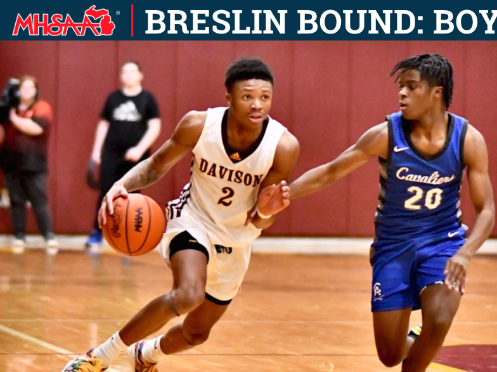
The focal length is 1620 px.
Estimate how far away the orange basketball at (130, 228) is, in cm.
764.5
